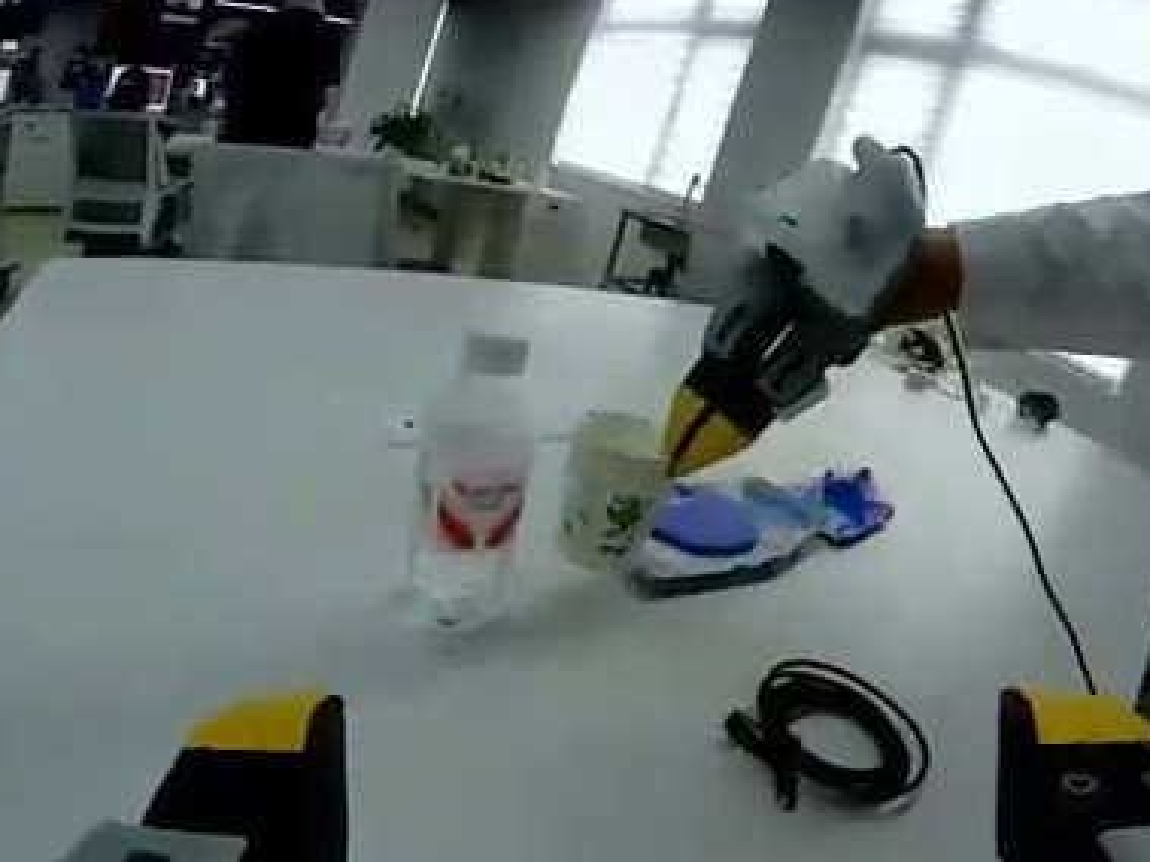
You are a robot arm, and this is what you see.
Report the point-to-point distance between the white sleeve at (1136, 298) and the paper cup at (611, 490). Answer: 0.323 m
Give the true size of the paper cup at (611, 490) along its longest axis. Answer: 0.092 m
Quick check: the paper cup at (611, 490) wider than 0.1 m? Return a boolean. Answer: false
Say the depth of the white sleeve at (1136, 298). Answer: 0.287 m
